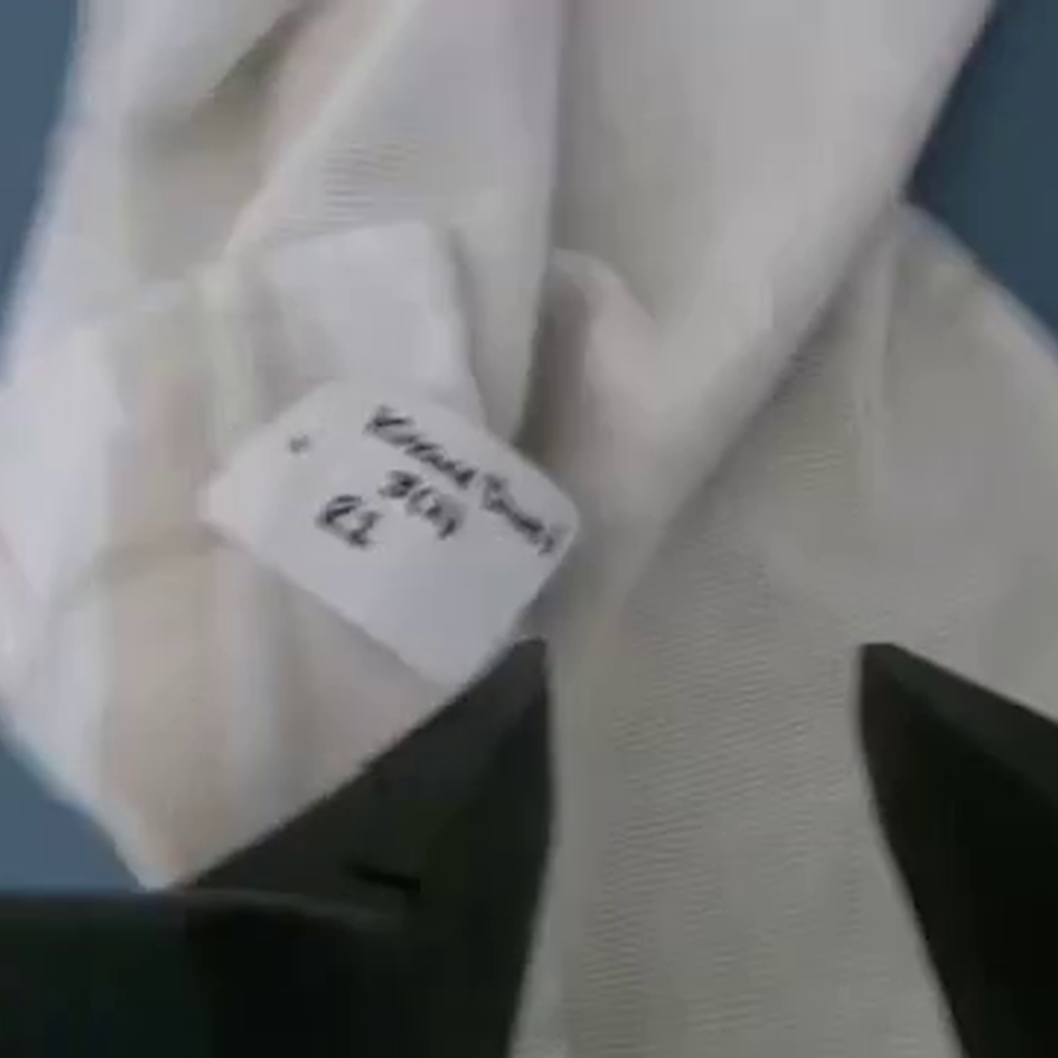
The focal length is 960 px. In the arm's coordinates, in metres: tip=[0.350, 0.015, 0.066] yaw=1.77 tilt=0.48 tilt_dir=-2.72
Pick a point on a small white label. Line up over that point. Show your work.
Small white label: pixel (389, 527)
Going straight down, the gripper lands at: (715, 685)
Gap right in the image ≈ -0.046 m
Gap up in the image ≈ 0.025 m
Image right, in the arm's axes = (cos(yaw), sin(yaw)) = (cos(1.77), sin(1.77)) = (-0.198, 0.980)
Image up, in the arm's axes = (-sin(yaw), cos(yaw)) = (-0.980, -0.198)
Move = gap right × image right + gap up × image up = -0.046 × (-0.198, 0.980) + 0.025 × (-0.980, -0.198) = (-0.015, -0.050) m
New position = tip + move = (0.350, 0.015) + (-0.015, -0.050) = (0.335, -0.035) m
Length of the move = √((-0.015)² + (-0.050)²) = 0.052 m
Lined up before moving (within 0.02 m)? 0.052 ≥ 0.02, so no
